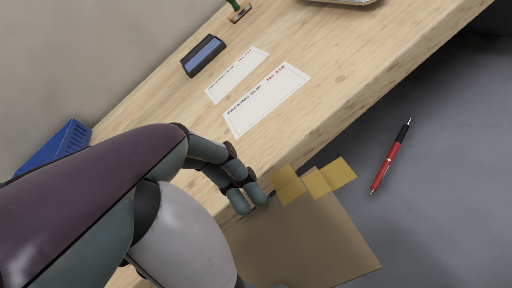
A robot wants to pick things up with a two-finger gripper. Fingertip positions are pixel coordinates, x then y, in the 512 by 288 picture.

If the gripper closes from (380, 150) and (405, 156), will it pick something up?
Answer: Yes

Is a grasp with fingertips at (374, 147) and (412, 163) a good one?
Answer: Yes

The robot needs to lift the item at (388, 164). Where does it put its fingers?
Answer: [[379, 151], [404, 158]]

